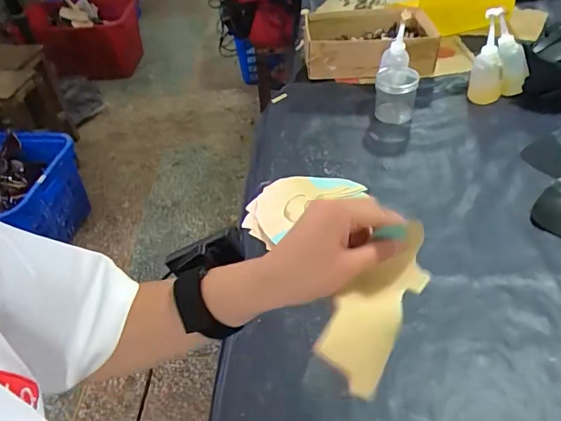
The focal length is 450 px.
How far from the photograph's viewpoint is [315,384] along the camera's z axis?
0.56m

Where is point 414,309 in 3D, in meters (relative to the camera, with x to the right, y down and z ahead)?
(0.184, 0.135, 0.620)

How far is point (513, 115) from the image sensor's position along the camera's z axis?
96.9 cm

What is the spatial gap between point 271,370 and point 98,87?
247.5 cm

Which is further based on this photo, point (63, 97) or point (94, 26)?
point (94, 26)

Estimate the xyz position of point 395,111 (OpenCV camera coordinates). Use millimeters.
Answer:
(251, -217, 988)

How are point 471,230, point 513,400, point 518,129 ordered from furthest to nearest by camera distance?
point 518,129, point 471,230, point 513,400

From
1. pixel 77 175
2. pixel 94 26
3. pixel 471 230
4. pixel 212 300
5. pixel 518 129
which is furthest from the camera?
pixel 94 26

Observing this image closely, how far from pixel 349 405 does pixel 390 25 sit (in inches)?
36.30

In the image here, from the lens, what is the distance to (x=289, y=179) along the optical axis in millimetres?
797

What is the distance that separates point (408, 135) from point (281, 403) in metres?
0.60

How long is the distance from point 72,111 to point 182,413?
165.9 centimetres

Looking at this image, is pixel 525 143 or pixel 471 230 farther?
pixel 525 143

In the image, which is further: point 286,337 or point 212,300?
point 286,337

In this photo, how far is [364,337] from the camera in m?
0.33

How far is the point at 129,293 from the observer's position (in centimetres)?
38.1

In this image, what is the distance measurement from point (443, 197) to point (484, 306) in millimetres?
232

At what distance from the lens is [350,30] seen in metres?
1.13

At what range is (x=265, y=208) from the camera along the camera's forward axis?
758mm

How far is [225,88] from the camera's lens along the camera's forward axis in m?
2.52

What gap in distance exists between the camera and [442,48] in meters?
1.12

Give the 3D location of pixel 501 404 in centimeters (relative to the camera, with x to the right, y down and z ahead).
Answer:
(25.9, 22.7, 53.0)

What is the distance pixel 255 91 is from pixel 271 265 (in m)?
2.23
